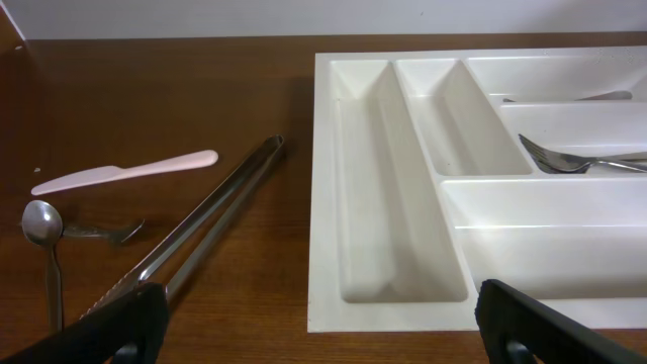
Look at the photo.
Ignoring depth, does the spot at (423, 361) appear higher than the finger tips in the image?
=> No
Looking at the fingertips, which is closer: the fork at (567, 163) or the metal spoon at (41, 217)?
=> The metal spoon
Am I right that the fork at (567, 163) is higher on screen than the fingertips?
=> Yes
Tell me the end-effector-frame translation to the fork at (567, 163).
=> Right 0.242 m, down 0.053 m and forward 0.229 m
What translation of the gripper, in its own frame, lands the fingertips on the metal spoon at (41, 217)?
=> Left 0.232 m, down 0.071 m and forward 0.156 m
